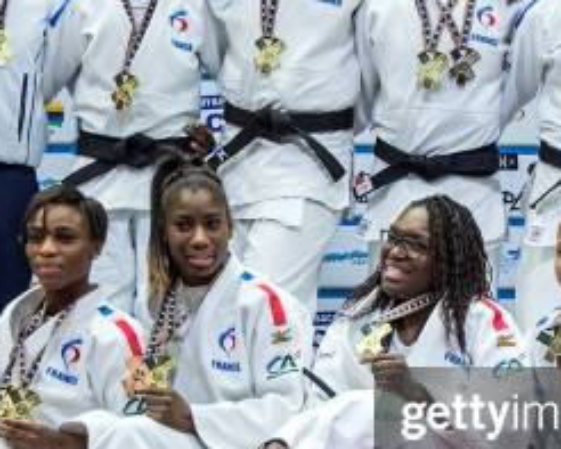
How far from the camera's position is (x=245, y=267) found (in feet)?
14.3

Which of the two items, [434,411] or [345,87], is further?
[345,87]

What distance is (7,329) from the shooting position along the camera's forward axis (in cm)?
435

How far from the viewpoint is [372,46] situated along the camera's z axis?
502cm

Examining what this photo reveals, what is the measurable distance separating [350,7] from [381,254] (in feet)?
3.23

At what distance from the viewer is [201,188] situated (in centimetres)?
423

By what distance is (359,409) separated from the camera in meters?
3.91

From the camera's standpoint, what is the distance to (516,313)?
4.89m

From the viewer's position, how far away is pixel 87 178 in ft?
16.4

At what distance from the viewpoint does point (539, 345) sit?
432cm

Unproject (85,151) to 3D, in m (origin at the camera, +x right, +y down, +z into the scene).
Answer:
(-0.60, -0.23, 5.06)

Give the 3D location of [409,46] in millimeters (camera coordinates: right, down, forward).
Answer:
(388, -536, 4954)

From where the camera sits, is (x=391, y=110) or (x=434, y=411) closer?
(x=434, y=411)

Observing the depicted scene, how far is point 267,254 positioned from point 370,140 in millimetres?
1591

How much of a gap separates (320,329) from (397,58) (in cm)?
168

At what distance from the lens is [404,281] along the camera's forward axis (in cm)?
420

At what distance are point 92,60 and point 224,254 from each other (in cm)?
104

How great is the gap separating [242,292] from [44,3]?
4.43 ft

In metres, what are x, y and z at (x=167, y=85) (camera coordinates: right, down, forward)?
(-0.34, -0.42, 4.97)

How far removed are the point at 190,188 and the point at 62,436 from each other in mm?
713
